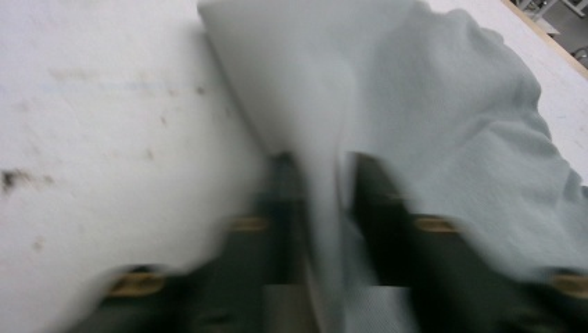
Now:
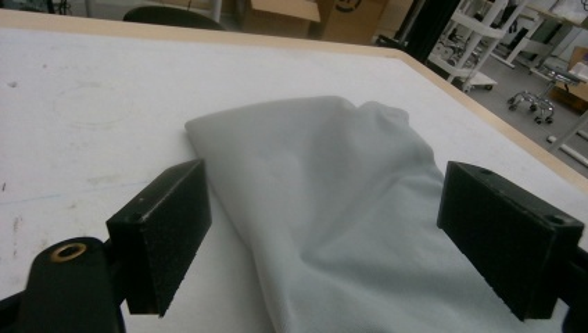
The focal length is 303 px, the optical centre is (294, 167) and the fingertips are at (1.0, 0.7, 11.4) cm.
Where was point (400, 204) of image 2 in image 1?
[489, 158]
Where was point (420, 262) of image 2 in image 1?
[517, 246]
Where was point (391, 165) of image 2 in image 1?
[485, 101]
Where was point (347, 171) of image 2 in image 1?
[422, 101]
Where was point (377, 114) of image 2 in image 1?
[470, 27]
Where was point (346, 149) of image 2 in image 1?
[424, 69]
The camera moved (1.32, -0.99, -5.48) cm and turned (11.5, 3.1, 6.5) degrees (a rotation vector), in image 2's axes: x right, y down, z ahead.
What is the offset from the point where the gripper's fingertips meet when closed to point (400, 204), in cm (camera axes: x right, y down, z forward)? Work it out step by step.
Match in image 1: (489, 158)
Lens distortion: small
Without the rotation = (489, 158) rotated by (-11.5, -3.1, -6.5) degrees = (469, 198)
Disparity in x = 469 - 400 = 69 px
Pixels from centre = 469 - 294 = 175 px
Depth = (focal length × move right - pixels from centre × move ahead) / disparity = (303 × 1.32 - 175 × (-5.48)) / 69 = (399.96 - (-959)) / 69 = 1358.96 / 69 = 19.7 cm
Right of the camera = (x - centre x) × depth / focal length = (400 - 294) × 19.7 / 303 = 6.9 cm
Down from the camera = (y - centre y) × depth / focal length = (204 - 167) × 19.7 / 303 = 2.4 cm
From the fingertips = (right, down, depth) - fingertips = (6.9, 2.4, 19.7) - (1.0, 0.7, 11.4) = (5.9, 1.7, 8.3) cm
If I closed now, would that point be between the fingertips? no
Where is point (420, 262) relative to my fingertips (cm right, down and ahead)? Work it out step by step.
Match in image 1: (517, 246)
Lens distortion: small
Without the rotation = (517, 246) rotated by (-11.5, -3.1, -6.5) degrees = (517, 284)
Disparity in x = 517 - 420 = 97 px
Pixels from centre = 517 - 294 = 223 px
Depth = (focal length × move right - pixels from centre × move ahead) / disparity = (303 × 1.32 - 223 × (-5.48)) / 97 = (399.96 - (-1222.04)) / 97 = 1622 / 97 = 16.7 cm
Right of the camera = (x - centre x) × depth / focal length = (420 - 294) × 16.7 / 303 = 6.9 cm
Down from the camera = (y - centre y) × depth / focal length = (262 - 167) × 16.7 / 303 = 5.2 cm
From the fingertips = (right, down, depth) - fingertips = (6.9, 5.2, 16.7) - (1.0, 0.7, 11.4) = (5.9, 4.5, 5.3) cm
If I closed now, would that point be between the fingertips? no
